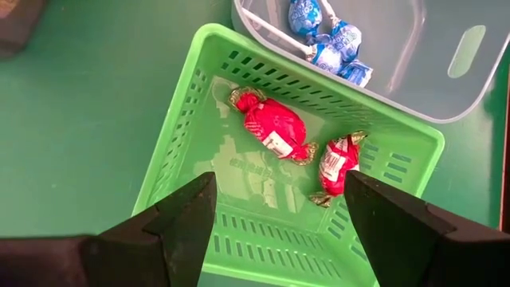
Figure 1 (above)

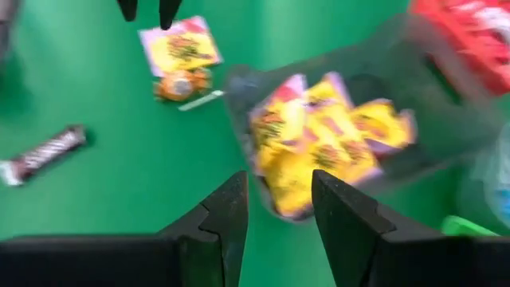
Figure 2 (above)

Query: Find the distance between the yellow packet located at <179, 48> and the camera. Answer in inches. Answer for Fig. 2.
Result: roughly 12.5 inches
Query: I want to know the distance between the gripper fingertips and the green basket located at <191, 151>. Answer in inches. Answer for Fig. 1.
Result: roughly 3.2 inches
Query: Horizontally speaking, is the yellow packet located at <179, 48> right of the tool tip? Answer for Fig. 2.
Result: no
